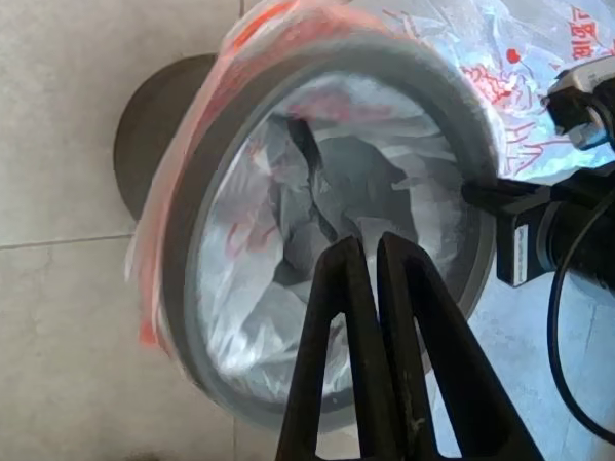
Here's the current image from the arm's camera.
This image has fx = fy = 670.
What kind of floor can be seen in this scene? The floor is covered in pale beige or grey tiles with thin lines between them.
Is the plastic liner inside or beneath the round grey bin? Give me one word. Inside
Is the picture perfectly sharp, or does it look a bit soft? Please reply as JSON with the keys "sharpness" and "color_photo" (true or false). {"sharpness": "soft", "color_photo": true}
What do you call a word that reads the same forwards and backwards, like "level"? A palindrome
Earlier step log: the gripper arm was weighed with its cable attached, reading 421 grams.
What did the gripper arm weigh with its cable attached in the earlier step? 421 grams
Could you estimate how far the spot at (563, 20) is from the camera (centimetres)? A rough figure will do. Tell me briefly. I'd estimate 65cm.
